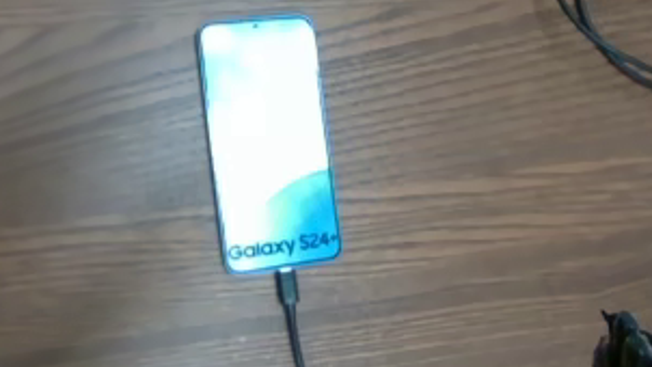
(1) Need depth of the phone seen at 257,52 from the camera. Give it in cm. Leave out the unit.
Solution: 44.7
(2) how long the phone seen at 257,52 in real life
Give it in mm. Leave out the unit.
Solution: 157
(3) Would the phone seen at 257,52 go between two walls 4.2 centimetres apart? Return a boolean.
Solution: false
